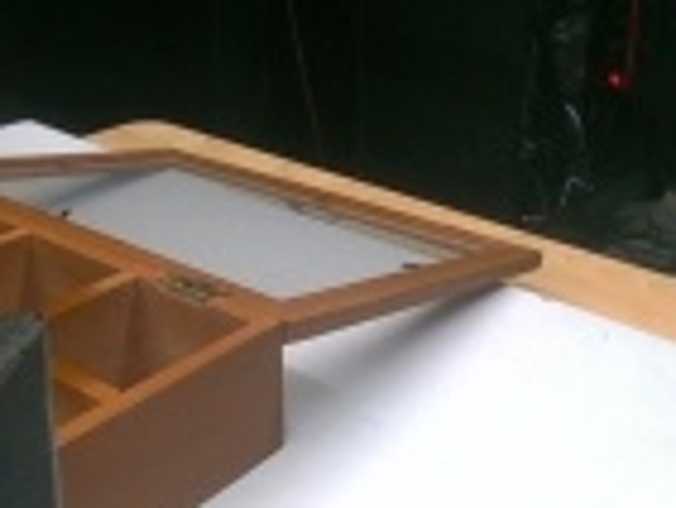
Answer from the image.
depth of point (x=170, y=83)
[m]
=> 1.67 m
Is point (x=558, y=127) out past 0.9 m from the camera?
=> Yes
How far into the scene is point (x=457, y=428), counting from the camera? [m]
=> 0.38 m
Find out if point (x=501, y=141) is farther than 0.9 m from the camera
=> Yes
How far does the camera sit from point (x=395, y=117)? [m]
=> 1.68 m
